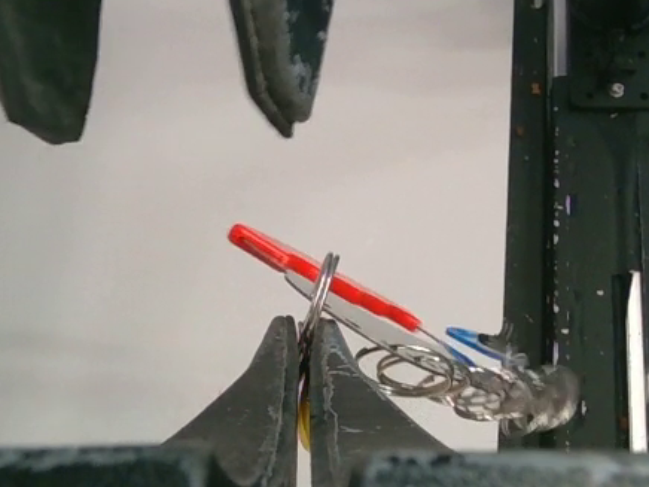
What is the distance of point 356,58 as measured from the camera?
0.571 metres

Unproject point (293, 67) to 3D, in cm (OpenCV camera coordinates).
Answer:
(-0.4, -2.2, 8.0)

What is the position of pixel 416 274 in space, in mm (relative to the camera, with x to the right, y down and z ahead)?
(70, 24, 489)

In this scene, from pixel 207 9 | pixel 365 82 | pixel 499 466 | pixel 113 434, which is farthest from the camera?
pixel 207 9

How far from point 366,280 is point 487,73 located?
209mm

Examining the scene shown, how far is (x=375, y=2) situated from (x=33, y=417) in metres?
0.463

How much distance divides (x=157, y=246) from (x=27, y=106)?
458 mm

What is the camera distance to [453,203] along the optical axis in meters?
0.507

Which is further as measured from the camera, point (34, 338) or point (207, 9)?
point (207, 9)

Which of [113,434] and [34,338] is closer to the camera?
[113,434]

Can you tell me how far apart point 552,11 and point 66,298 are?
485 mm

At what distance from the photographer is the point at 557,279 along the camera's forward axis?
466 mm

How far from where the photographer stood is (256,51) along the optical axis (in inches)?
3.08

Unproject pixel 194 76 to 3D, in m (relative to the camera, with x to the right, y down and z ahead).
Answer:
(-0.121, -0.155, 0.594)

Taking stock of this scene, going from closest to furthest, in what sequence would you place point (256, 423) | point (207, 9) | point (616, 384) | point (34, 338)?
point (256, 423), point (616, 384), point (34, 338), point (207, 9)

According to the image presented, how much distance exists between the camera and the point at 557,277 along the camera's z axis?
466mm

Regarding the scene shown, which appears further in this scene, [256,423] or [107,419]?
[107,419]

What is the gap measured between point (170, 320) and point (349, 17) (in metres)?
0.317

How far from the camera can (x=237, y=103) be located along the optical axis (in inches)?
22.67

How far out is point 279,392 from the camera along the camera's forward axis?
0.320ft

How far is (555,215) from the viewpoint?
1.597 ft

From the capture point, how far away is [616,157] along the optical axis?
49.4 centimetres

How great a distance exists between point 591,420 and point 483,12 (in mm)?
356
